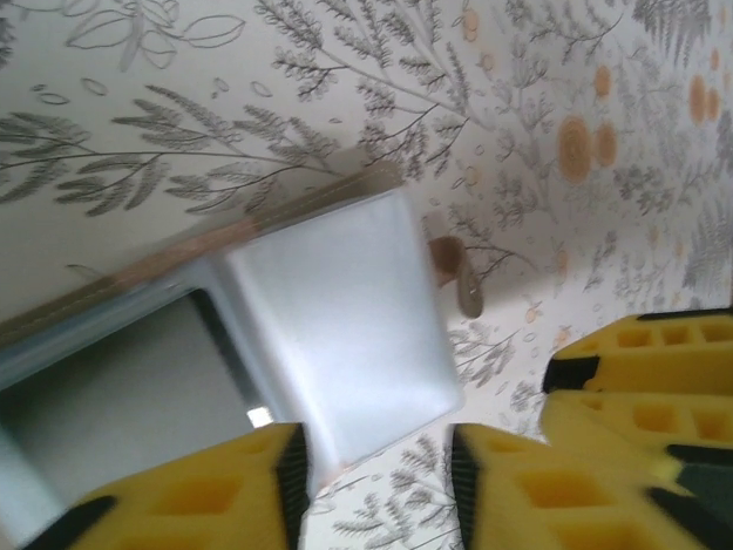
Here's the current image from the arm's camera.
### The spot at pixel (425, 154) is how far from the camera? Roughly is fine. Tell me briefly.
Its depth is about 0.19 m.

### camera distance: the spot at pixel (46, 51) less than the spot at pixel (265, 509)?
No

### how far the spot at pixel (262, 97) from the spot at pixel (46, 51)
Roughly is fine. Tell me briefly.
~0.06 m

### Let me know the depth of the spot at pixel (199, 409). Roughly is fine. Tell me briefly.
Looks like 0.13 m.

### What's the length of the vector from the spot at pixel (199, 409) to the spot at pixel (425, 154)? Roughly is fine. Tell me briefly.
It comes to 0.13 m.

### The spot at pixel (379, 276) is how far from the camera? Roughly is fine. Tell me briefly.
Depth: 0.17 m.

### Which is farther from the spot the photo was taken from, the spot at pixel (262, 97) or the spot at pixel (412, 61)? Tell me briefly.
The farther one is the spot at pixel (412, 61).

